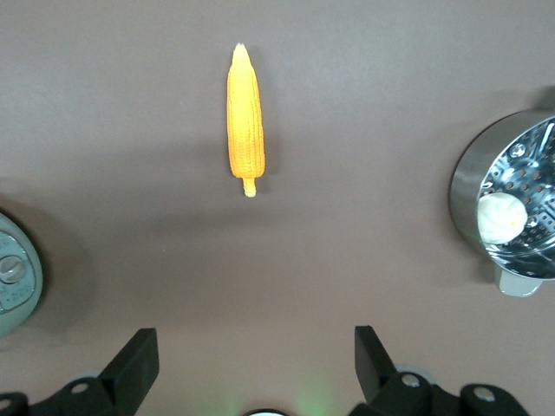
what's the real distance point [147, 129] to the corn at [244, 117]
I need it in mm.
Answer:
155 mm.
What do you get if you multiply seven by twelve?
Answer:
Seven multiplied by twelve is 84.
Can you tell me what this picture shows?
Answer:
Seen from above, a yellow ear of corn lies on a plain greyish surface, with a shiny metal pot-like container holding a white round object at the right, part of a pale green round object at the left, and black gripper parts along the bottom.
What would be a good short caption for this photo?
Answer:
A robot's view of a tabletop with a bright ear of corn and a shiny metal pot.
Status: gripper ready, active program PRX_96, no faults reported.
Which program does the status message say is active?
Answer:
PRX_96
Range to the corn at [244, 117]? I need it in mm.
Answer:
457 mm.
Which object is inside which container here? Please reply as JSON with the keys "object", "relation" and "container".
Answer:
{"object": "white round object", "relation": "in", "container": "shiny metal pot-like container"}
